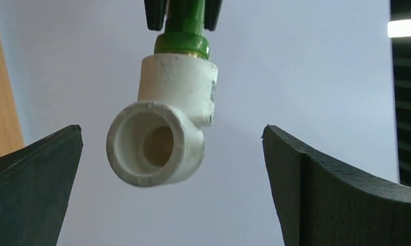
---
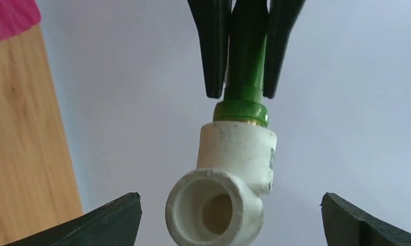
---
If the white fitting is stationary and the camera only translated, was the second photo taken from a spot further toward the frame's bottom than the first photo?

no

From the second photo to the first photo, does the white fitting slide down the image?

no

